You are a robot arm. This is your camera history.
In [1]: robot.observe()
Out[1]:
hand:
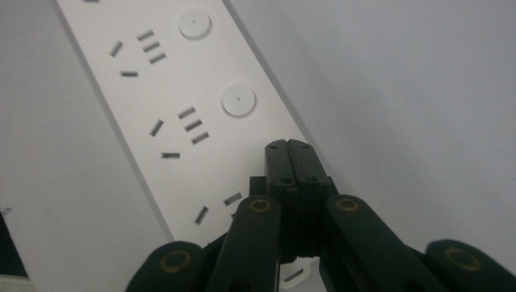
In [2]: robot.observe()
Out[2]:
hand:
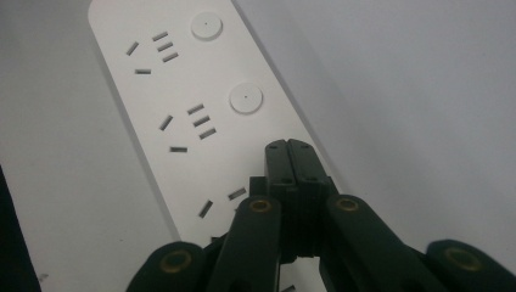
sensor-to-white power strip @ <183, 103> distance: 0.119 m
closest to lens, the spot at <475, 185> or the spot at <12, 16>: The spot at <475, 185>
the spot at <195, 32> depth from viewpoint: 0.125 m
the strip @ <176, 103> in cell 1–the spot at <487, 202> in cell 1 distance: 0.165 m
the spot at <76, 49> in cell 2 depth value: 0.163 m
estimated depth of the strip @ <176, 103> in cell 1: 0.114 m
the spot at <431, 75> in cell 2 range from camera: 0.150 m
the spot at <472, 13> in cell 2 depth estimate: 0.158 m
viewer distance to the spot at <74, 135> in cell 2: 0.151 m
